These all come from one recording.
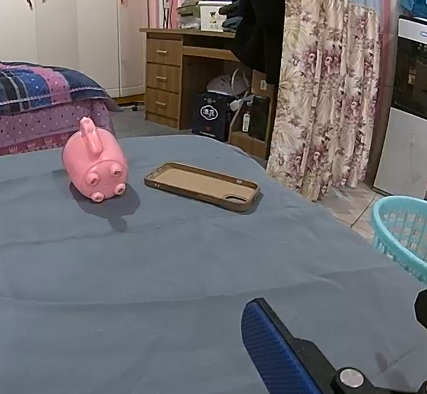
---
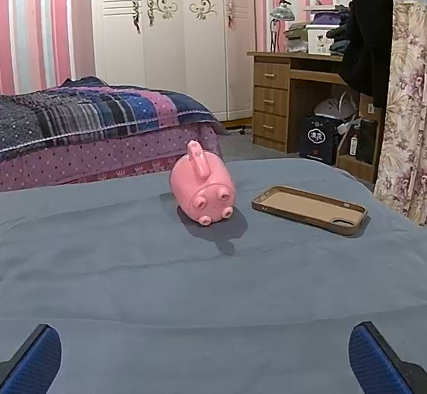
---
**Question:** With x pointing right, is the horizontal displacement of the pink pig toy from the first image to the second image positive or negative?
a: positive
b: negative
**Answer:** a

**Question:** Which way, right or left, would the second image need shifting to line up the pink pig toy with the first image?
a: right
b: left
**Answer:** b

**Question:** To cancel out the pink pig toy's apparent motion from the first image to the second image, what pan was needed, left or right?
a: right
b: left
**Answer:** a

